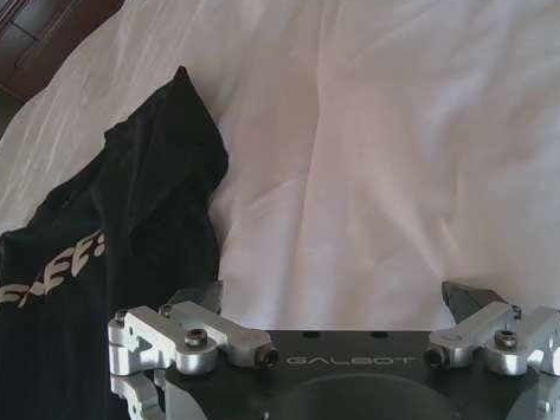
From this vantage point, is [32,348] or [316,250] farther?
[32,348]

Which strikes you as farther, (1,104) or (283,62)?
(1,104)

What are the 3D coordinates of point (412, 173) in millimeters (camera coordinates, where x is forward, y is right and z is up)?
(254, 74, 21)

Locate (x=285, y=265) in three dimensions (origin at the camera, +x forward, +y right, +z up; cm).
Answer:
(29.2, 0.4, -3.4)

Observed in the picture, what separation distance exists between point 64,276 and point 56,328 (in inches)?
2.59

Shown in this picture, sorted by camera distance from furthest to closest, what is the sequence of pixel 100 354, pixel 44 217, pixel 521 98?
pixel 44 217 → pixel 100 354 → pixel 521 98

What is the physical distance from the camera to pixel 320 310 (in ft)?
0.847

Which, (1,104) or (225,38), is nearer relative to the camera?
(225,38)

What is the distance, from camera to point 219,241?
1.183ft

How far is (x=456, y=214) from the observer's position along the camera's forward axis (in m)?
0.224

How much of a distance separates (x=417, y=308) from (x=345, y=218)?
0.076 meters

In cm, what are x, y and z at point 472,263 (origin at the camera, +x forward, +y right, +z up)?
(20.9, 8.9, -2.5)

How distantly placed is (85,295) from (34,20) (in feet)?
9.115

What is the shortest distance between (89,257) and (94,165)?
20.0 centimetres

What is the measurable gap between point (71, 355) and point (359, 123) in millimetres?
320

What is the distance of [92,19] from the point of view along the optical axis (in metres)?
2.742

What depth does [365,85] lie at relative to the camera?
312 millimetres

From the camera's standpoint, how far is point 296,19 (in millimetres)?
447

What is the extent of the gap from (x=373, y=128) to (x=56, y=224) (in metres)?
0.472

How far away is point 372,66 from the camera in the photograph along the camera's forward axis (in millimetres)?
313

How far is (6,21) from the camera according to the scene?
2.643m

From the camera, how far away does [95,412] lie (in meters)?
0.357

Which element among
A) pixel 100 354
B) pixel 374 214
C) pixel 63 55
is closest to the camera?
pixel 374 214
